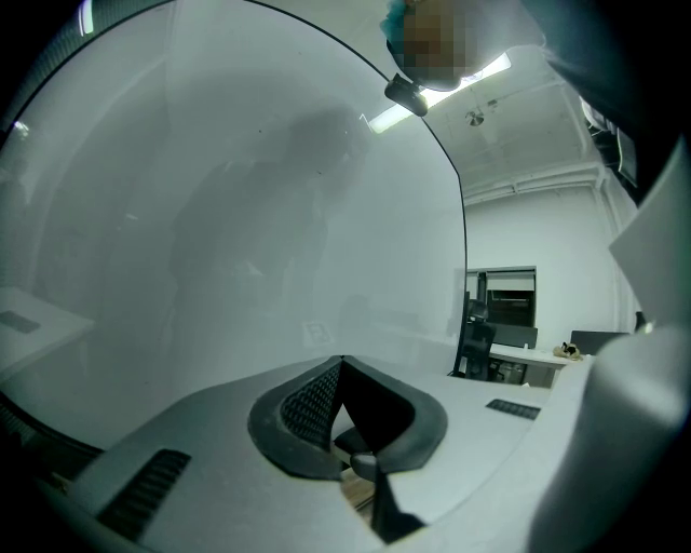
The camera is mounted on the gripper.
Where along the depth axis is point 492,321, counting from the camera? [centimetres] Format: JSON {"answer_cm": 162.9}
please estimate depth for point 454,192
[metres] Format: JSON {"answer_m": 0.468}
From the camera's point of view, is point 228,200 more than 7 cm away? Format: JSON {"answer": true}
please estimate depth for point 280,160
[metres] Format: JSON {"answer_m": 0.126}
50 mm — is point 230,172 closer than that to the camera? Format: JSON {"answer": false}
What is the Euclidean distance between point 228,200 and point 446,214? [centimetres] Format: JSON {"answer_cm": 47.4}
